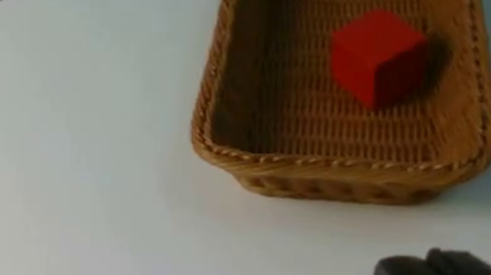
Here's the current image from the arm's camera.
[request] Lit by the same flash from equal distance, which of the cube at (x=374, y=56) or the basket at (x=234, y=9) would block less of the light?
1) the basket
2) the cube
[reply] 2
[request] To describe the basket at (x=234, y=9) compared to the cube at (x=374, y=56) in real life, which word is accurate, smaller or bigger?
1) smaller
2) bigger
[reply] 2
